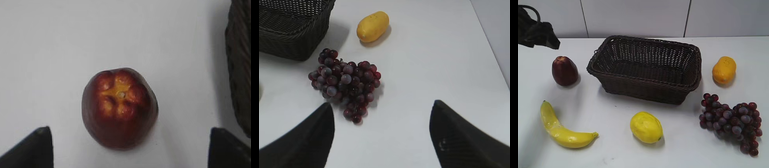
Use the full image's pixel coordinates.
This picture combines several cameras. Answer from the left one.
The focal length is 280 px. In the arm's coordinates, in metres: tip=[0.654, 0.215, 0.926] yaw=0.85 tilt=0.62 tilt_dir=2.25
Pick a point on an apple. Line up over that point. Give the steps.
Apple: pixel (119, 109)
Where the gripper would land: (105, 143)
Error right in the image ≈ 0.007 m
Error up in the image ≈ 0.027 m
Image right, in the arm's axes = (cos(yaw), sin(yaw)) = (cos(0.85), sin(0.85)) = (0.660, 0.751)
Image up, in the arm's axes = (-sin(yaw), cos(yaw)) = (-0.751, 0.660)
Move = error right × image right + error up × image up = 0.007 × (0.660, 0.751) + 0.027 × (-0.751, 0.660) = (-0.016, 0.023) m
New position = tip + move = (0.654, 0.215) + (-0.016, 0.023) = (0.638, 0.238) m
Length of the move = √((-0.016)² + 0.023²) = 0.028 m
Lined up already (within 0.02 m)? 0.028 ≥ 0.02, so no
